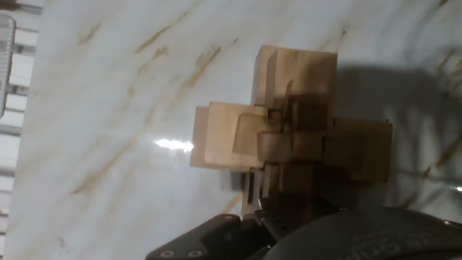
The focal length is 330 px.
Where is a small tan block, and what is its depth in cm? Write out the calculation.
Location: (273, 143)
Edge pixels: (258, 147), (291, 147)
Apparent span = 291 − 258 = 33 px
Real span ≈ 2.2 cm
Depth = focal length × real span ÷ apparent span = 330 × 2.2 ÷ 33 = 22.0 cm
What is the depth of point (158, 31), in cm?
36.3
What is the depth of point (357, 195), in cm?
37.4
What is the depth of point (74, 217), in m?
0.357
